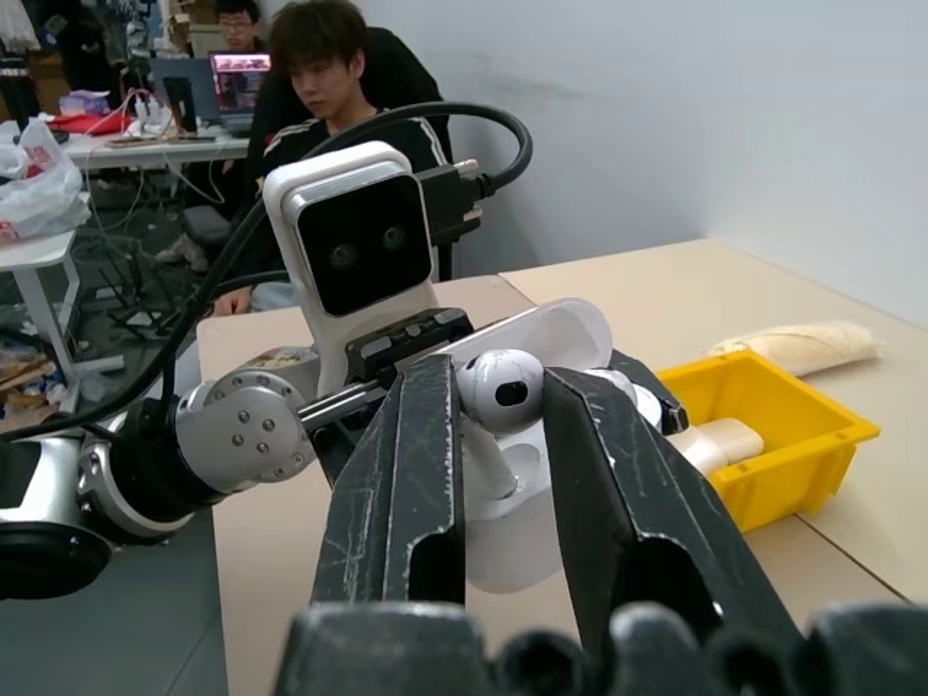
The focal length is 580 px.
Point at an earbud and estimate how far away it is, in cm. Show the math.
Position in the image: (500, 383)
Opposite edges: (500, 350), (500, 434)
Apparent size = 434 - 350 = 84 px
Actual size: about 1.5 cm
Distance from the camera = focal length * actual size / apparent size = 580 * 1.5 / 84 = 10.4 cm
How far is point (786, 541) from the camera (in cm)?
37.9
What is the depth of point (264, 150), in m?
1.185
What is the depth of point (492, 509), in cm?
11.9
